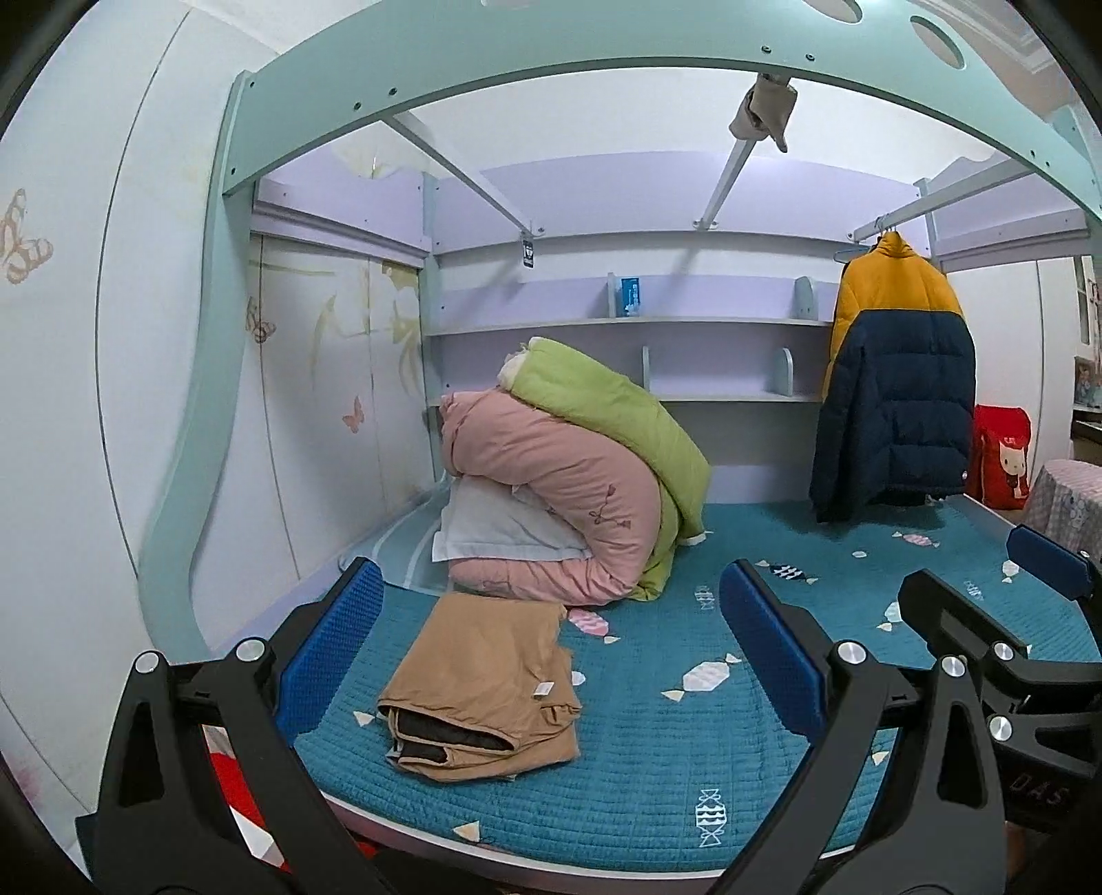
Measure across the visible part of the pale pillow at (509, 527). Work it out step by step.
Physical size ≈ 16.5 cm
Endpoints: (509, 487), (510, 560)
Size in pixels = sqrt((510 - 509)^2 + (560 - 487)^2) = 73 px
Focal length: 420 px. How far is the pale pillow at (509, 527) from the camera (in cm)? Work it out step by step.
Depth = focal length * physical size / size in pixels = 420 * 16.5 / 73 = 94.9 cm
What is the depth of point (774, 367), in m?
1.20
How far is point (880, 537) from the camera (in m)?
0.95
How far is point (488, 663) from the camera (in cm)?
53.6
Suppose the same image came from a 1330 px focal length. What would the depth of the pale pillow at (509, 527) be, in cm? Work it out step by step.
Depth = focal length * physical size / size in pixels = 1330 * 16.5 / 73 = 300.6 cm
